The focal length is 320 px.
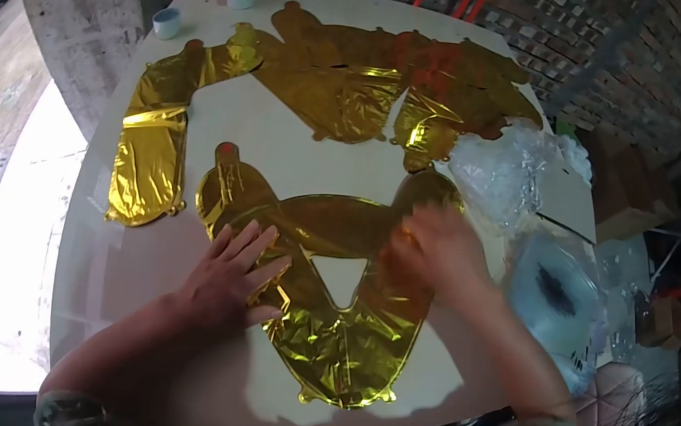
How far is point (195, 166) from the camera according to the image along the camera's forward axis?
0.43 meters

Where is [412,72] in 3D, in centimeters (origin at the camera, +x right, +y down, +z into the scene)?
(14.6, -30.0, 61.5)

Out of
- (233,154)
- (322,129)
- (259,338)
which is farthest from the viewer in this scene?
(322,129)

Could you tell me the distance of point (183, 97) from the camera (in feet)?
1.55

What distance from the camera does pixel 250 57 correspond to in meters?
0.54

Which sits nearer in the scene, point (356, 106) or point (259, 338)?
point (259, 338)

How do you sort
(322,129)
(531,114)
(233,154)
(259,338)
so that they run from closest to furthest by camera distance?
(259,338)
(233,154)
(322,129)
(531,114)

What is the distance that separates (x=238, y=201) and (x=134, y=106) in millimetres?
284

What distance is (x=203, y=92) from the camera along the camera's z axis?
1.591 feet

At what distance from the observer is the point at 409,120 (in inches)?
21.36

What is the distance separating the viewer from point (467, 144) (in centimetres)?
51.1

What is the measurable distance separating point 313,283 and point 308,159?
0.18 metres

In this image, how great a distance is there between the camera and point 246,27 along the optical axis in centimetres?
58.0

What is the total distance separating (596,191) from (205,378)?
161.3 cm

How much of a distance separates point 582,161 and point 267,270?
134.4 centimetres

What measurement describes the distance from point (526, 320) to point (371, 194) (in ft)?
1.02

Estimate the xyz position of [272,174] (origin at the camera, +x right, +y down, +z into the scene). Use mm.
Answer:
(-99, -56, 454)

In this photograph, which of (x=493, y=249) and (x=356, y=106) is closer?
(x=493, y=249)

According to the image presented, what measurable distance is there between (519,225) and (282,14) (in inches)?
26.86

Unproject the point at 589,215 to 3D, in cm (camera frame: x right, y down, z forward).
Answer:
(54.6, 0.1, 53.9)

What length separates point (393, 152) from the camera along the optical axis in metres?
0.51

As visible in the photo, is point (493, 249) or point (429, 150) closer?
point (493, 249)

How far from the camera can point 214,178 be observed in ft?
1.41
